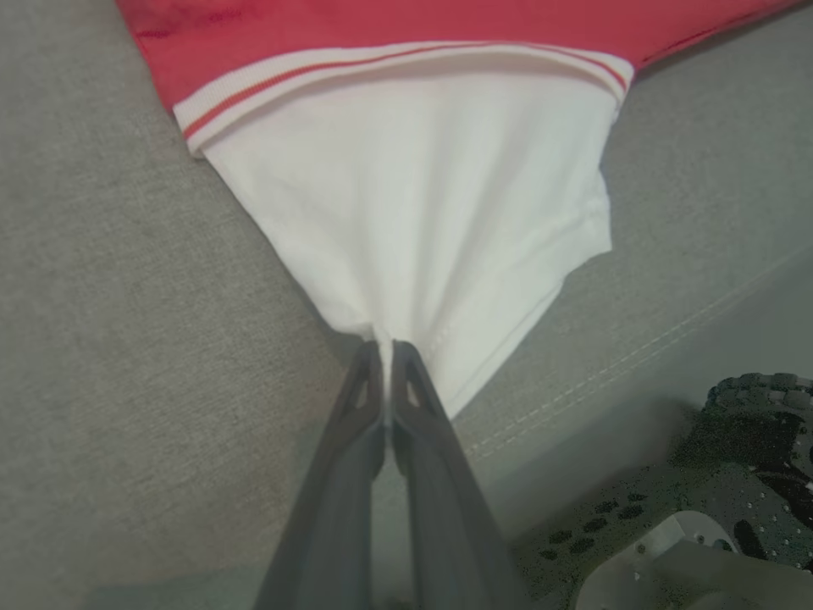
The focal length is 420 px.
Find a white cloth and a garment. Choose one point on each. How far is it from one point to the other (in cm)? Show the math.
White cloth: at (412, 176), depth ~ 14.1 cm
Garment: at (397, 124), depth ~ 14.5 cm
Difference across the image ~ 2.1 cm
Depth difference = 14.5 - 14.1 = 0.4 cm
Total distance = sqrt(difference across the image**2 + depth difference**2) = sqrt(2.1**2 + 0.4**2) = 2.1 cm
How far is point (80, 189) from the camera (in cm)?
13.0
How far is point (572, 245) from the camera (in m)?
0.155
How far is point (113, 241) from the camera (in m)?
0.130
